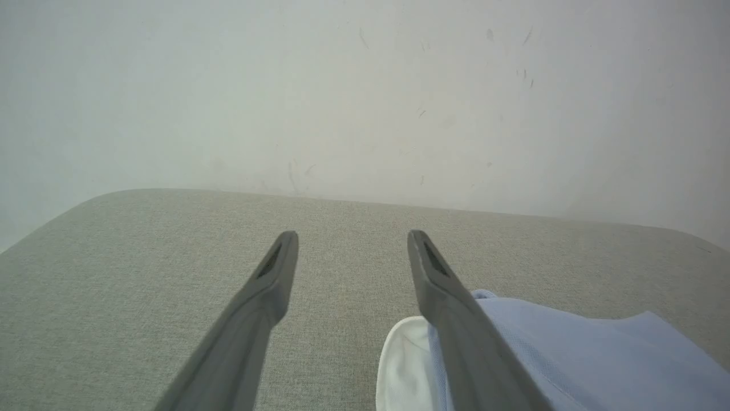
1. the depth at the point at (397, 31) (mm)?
It's 443 millimetres away.
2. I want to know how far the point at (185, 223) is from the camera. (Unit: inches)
That's 13.8 inches.
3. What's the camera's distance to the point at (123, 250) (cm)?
Approximately 29.7 centimetres.
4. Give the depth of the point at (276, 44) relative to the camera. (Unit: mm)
It's 454 millimetres away.
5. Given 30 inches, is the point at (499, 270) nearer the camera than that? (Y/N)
Y
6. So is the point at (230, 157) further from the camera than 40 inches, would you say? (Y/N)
N
